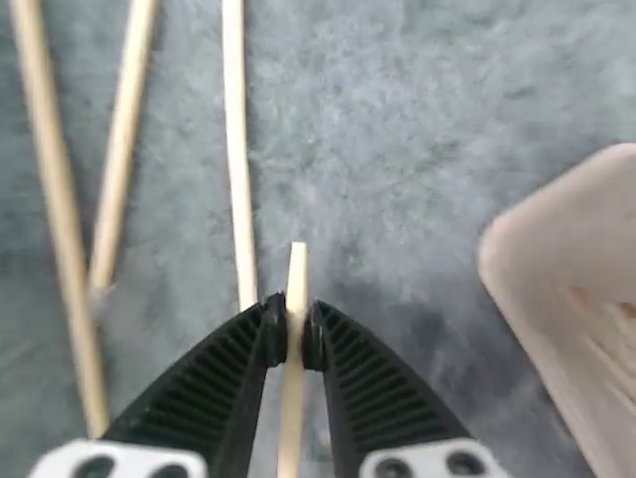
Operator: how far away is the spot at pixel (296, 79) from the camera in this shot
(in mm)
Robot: Close to 146 millimetres.
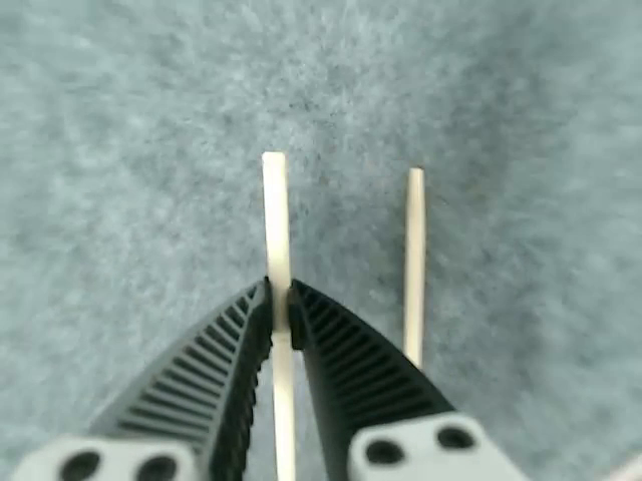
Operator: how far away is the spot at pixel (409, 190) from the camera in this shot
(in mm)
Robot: Close to 150 millimetres.
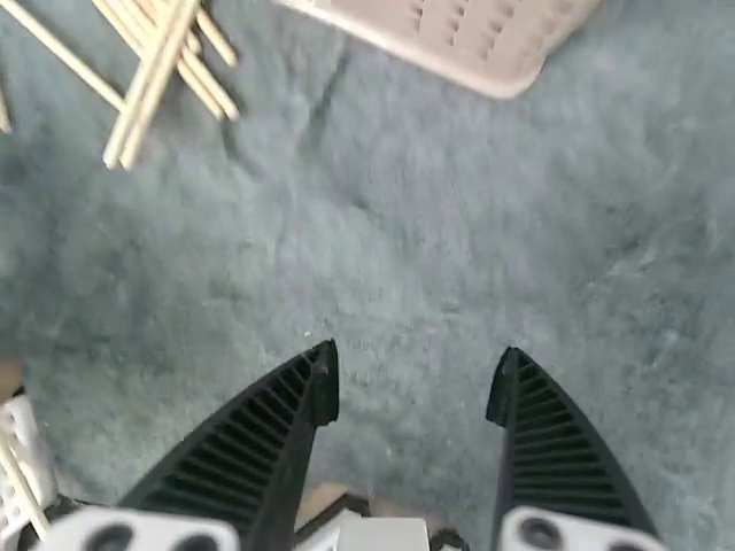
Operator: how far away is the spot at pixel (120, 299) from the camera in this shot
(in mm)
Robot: Close to 262 millimetres.
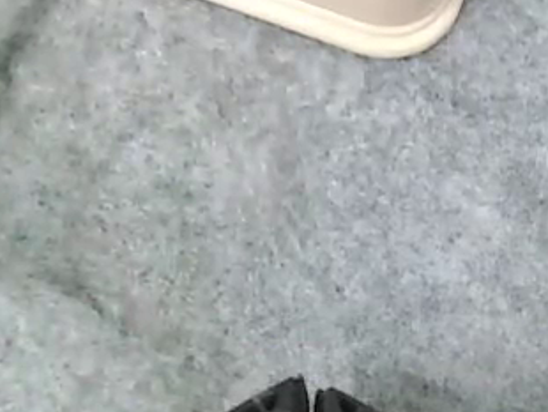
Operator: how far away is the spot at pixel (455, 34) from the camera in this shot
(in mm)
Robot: Close to 188 millimetres.
